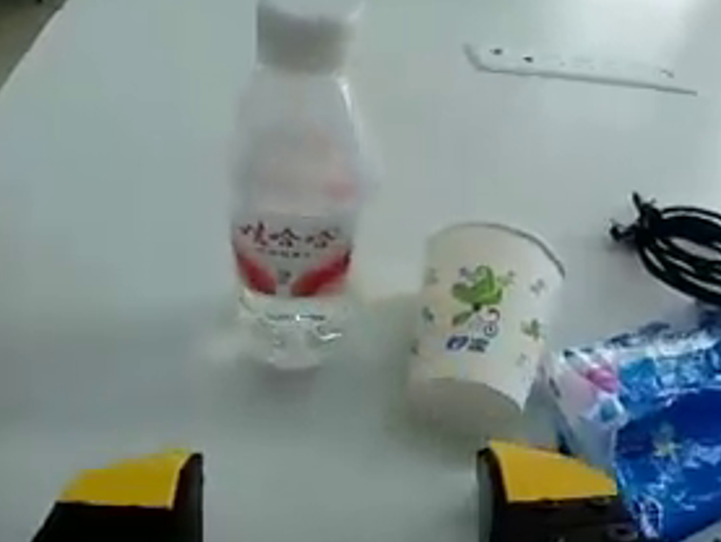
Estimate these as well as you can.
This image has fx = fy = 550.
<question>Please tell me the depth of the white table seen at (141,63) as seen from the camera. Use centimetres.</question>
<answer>roughly 46.1 cm</answer>
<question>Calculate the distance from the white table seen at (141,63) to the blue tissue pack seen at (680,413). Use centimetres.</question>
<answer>roughly 48.0 cm</answer>
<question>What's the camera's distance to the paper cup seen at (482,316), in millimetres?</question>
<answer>roughly 226 mm</answer>
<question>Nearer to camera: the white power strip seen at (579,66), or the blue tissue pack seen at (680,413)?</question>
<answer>the blue tissue pack</answer>
